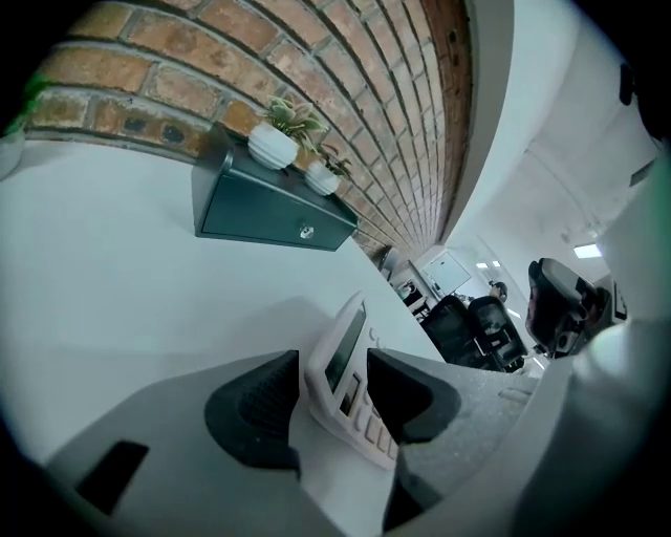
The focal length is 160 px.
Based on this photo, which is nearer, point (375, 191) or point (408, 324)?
point (408, 324)

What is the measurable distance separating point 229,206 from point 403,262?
226.8 centimetres

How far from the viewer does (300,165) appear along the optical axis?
0.975ft

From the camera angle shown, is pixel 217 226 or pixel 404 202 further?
pixel 404 202

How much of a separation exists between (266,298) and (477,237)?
3.903 m

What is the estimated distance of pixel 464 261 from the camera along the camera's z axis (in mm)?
3209

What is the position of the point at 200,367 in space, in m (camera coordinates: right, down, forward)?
(-0.082, 0.060, 0.070)

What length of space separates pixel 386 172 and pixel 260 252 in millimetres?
488

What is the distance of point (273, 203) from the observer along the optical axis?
0.149 m

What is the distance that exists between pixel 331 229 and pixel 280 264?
109mm

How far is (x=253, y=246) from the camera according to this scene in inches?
6.69

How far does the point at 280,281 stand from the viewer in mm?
168

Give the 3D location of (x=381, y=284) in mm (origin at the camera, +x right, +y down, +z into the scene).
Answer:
(121, 41, 404)

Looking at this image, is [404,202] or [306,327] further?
[404,202]

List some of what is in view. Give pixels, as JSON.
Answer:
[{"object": "calculator", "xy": [354, 404]}]

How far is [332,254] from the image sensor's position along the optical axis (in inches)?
12.46

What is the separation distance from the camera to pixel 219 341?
8.9cm

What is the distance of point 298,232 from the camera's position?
210mm
